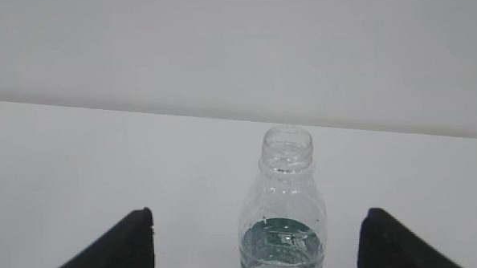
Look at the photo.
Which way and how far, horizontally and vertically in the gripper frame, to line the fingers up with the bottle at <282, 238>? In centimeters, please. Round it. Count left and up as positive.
-2, -8
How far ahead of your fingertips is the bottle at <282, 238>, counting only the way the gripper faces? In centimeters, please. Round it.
10
